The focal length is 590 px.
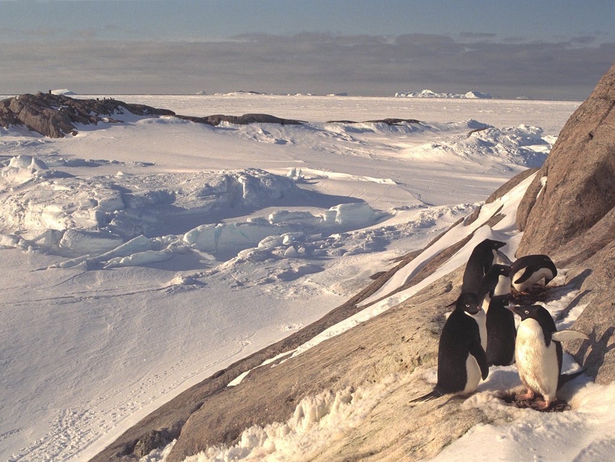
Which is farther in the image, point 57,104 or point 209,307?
point 57,104

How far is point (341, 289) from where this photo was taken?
476 inches

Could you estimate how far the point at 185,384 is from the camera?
27.7 ft

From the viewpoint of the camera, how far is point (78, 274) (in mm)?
12836

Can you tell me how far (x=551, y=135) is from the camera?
137ft

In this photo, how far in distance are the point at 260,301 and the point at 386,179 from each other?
537 inches

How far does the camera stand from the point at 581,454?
2703 mm

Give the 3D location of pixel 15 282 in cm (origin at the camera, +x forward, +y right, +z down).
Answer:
(1227, -603, 106)

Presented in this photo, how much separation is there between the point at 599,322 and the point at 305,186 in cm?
1894

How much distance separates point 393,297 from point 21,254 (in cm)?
1037

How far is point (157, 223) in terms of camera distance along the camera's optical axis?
1675cm

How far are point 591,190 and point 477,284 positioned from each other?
2778 millimetres

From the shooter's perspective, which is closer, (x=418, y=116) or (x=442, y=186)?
(x=442, y=186)

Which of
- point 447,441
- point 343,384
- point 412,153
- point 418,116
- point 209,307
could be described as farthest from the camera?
point 418,116

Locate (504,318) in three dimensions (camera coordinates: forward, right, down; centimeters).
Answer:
(376, 125, 55)

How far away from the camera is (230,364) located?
335 inches

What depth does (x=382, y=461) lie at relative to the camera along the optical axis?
3279mm

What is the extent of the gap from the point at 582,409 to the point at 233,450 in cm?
280

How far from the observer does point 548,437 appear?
2861mm

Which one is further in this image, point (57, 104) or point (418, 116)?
point (418, 116)

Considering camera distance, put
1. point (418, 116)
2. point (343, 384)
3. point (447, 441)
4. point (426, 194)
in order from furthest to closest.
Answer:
point (418, 116), point (426, 194), point (343, 384), point (447, 441)

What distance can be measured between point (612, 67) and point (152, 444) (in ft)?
21.6

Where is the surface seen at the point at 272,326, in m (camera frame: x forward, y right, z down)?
(10.47, -0.62, 1.68)
